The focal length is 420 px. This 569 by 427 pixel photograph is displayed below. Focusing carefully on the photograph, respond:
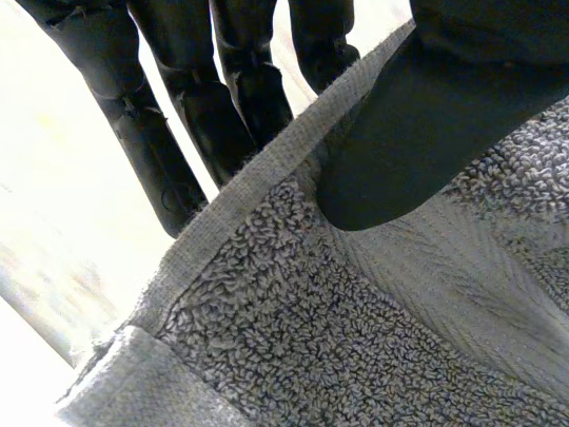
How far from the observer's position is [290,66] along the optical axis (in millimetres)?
679

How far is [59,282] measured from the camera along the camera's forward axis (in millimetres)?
642

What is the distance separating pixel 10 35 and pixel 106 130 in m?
0.18

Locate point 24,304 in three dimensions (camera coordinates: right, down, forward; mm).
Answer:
(-394, 138, 637)

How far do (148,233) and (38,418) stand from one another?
32.2 cm

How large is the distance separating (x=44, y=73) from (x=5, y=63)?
0.05 m

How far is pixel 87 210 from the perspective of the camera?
0.64 meters

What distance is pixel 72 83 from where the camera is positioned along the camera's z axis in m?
0.64

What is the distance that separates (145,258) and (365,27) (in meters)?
0.52

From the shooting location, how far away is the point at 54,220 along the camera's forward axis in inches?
25.12

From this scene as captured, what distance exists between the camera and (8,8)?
62.2 cm

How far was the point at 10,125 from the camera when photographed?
0.63 metres

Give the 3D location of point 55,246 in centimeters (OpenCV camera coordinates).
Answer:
(-34.7, 5.0, 63.9)

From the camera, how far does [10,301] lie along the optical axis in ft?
2.08

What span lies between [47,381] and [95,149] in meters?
0.36

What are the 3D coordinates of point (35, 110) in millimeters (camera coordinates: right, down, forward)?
(-369, -153, 631)

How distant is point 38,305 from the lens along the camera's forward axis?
25.16 inches
